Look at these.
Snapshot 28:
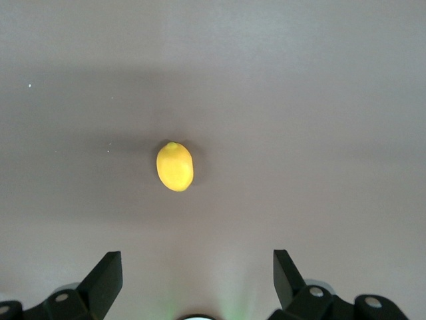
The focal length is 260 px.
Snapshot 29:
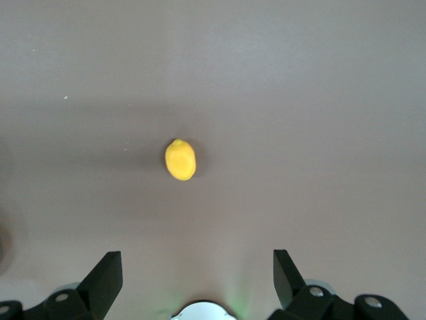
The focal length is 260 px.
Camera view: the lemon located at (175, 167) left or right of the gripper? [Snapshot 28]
left
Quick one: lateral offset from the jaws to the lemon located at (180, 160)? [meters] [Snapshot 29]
left 0.055
